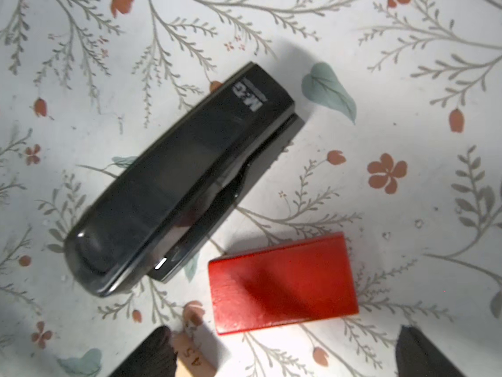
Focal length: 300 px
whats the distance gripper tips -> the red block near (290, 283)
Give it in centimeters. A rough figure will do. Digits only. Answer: 3
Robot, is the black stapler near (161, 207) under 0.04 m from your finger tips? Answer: no
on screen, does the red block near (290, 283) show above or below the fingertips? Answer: above
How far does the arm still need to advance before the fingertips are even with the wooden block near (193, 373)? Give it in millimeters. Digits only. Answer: 15
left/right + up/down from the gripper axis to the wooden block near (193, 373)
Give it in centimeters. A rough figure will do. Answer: left: 4, down: 4
